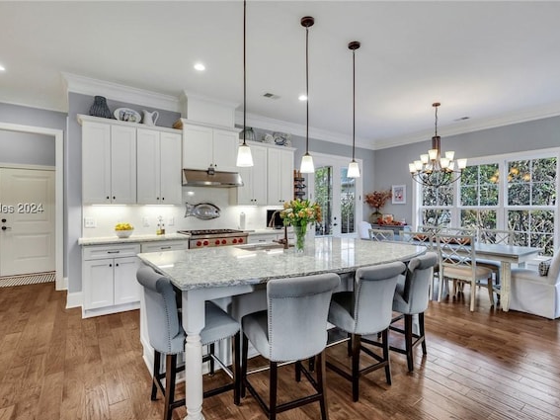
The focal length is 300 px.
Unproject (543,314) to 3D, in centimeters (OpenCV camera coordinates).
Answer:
(312, 124, 356)

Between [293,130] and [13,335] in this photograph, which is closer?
[13,335]

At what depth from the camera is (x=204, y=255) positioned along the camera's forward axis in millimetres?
2454

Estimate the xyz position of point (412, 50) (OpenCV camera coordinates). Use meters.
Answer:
(1.34, -1.60, 3.05)

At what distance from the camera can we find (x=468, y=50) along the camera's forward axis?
304 cm

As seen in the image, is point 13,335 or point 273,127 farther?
point 273,127

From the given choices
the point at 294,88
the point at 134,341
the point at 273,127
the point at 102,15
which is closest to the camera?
the point at 102,15

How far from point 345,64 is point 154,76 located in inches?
89.3

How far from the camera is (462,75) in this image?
361 centimetres

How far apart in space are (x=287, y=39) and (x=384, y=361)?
2.87m

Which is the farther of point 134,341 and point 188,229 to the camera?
point 188,229

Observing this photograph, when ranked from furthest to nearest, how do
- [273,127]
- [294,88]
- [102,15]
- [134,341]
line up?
[273,127], [294,88], [134,341], [102,15]

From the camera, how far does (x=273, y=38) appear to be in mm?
2828

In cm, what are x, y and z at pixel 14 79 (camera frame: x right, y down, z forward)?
(-327, -161, 377)

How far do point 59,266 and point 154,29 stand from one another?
394 cm

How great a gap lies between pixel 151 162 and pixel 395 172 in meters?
5.19

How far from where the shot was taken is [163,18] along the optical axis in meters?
2.56

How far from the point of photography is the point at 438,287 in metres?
4.42

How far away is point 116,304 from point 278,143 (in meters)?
3.50

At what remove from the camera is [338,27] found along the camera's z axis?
265 centimetres

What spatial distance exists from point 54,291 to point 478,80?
6.60 metres

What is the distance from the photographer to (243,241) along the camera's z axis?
14.9ft

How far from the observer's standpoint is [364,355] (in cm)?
271
